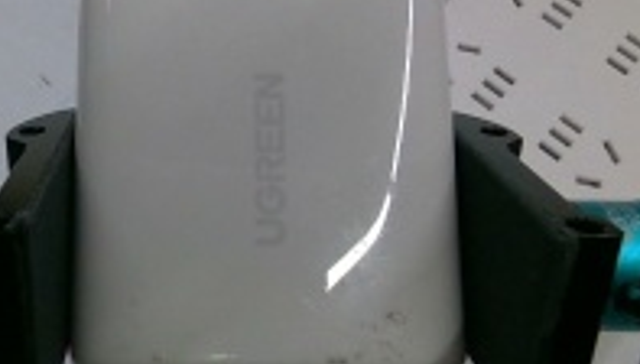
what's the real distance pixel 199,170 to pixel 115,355 Around 0.026 m.
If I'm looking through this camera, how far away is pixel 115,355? Around 0.088 m.
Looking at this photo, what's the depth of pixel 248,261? Around 0.091 m.
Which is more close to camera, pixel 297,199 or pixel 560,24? Pixel 297,199.
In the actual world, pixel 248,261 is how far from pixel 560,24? Around 0.196 m.
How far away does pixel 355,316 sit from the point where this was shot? Around 0.093 m.
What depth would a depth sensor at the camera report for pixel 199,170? Around 0.091 m.
